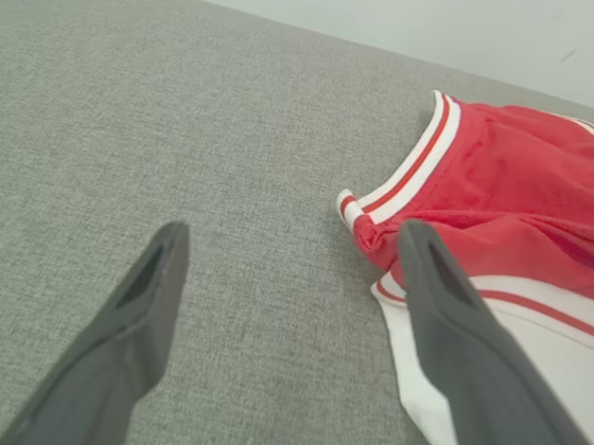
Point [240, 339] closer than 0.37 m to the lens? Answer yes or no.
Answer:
Yes
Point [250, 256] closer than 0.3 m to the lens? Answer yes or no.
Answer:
Yes
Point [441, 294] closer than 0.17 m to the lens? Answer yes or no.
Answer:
Yes
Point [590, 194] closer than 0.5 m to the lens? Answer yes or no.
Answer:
Yes
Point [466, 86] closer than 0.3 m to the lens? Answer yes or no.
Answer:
No
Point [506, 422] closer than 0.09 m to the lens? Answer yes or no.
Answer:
Yes
